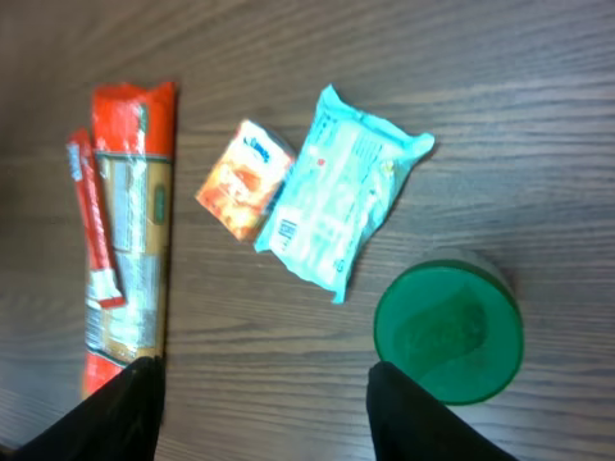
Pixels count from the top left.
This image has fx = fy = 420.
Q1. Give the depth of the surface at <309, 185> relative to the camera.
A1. 282 millimetres

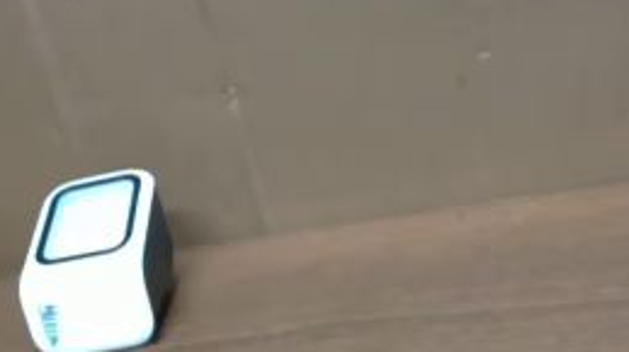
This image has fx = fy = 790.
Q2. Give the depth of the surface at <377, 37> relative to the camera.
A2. 590 millimetres

